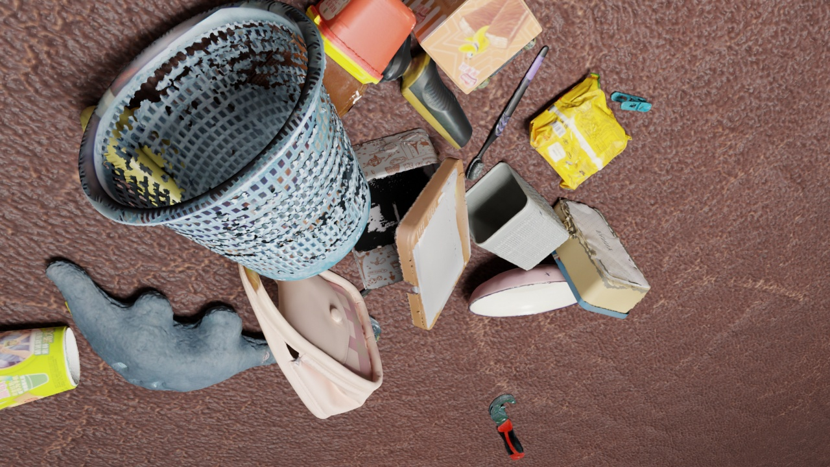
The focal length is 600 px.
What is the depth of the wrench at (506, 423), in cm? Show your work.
Edges: (503, 394), (514, 460)
Real span across the line of sight ~ 14.0 cm
Span in the image = sqrt((514 - 503)**2 + (460 - 394)**2) = 67 px
Depth = focal length * real span / span in the image = 600 * 14.0 / 67 = 125.4 cm
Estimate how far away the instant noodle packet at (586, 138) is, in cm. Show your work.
Edges: (532, 147), (604, 92)
Real span across the line of sight ~ 11.2 cm
Span in the image = sqrt((604 - 532)**2 + (147 - 92)**2) = 91 px
Depth = focal length * real span / span in the image = 600 * 11.2 / 91 = 73.8 cm
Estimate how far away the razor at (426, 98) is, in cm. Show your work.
Edges: (390, 60), (472, 133)
Real span across the line of sight ~ 12.1 cm
Span in the image = sqrt((472 - 390)**2 + (133 - 60)**2) = 110 px
Depth = focal length * real span / span in the image = 600 * 12.1 / 110 = 66.0 cm
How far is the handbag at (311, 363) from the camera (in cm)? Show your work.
Edges: (255, 271), (318, 418)
Real span across the line of sight ~ 19.7 cm
Span in the image = sqrt((318 - 255)**2 + (418 - 271)**2) = 160 px
Depth = focal length * real span / span in the image = 600 * 19.7 / 160 = 73.9 cm
